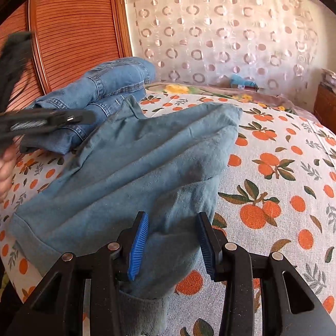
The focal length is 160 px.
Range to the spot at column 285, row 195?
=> Approximately 5.2 inches
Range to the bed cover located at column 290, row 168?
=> Approximately 6.2 inches
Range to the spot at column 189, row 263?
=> Approximately 3.7 inches
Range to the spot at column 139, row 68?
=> Approximately 12.1 inches
